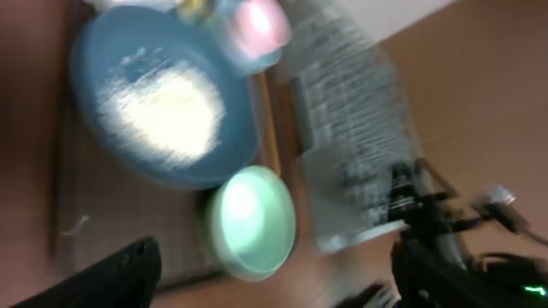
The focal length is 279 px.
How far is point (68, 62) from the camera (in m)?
0.253
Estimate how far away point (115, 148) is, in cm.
26.1
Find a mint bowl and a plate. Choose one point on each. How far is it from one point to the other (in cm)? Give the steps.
Mint bowl: at (253, 220), depth ≈ 36.6 cm
Plate: at (94, 52), depth ≈ 24.8 cm
Offset in the image plane ≈ 22.3 cm
Depth offset = 36.6 - 24.8 = 11.8 cm
Straight-line distance = √(offset in the image plane² + depth offset²) = √(22.3² + 11.8²) = 25.2 cm
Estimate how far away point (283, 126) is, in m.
0.487
